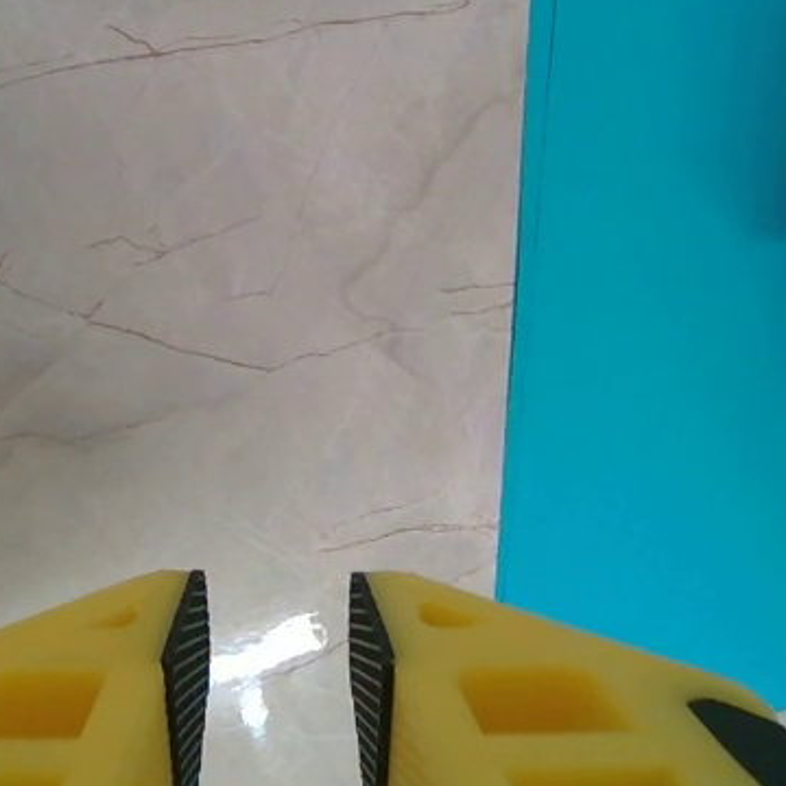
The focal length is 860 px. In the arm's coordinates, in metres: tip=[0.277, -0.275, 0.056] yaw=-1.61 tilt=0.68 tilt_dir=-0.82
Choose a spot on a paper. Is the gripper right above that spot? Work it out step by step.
Paper: at (677, 267)
Going straight down, the gripper lands at: (146, 532)
Error right in the picture: about 0.114 m
Error up in the picture: about 0.041 m
Picture right, in the arm's axes = (cos(yaw), sin(yaw)) = (cos(-1.61), sin(-1.61)) = (-0.039, -0.999)
Picture up, in the arm's axes = (-sin(yaw), cos(yaw)) = (0.999, -0.039)
Move = error right * picture right + error up * picture up = 0.114 * (-0.039, -0.999) + 0.041 * (0.999, -0.039) = (0.037, -0.115) m
Goal = tip + move = (0.277, -0.275) + (0.037, -0.115) = (0.314, -0.390) m
Length of the move = sqrt(0.037^2 + (-0.115)^2) = 0.121 m
Lined up (within 0.02 m)? 0.121 >= 0.02, so no
